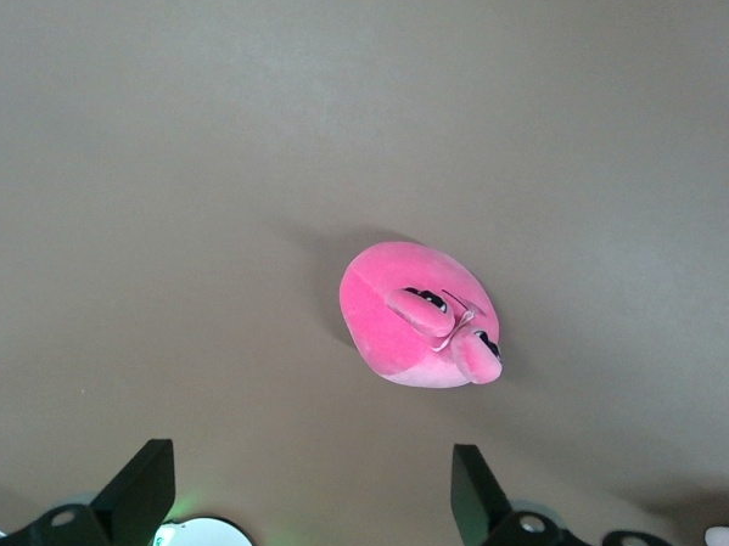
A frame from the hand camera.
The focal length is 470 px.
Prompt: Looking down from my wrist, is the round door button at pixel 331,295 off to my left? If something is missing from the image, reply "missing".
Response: missing

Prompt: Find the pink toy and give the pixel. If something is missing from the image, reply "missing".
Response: 419,314

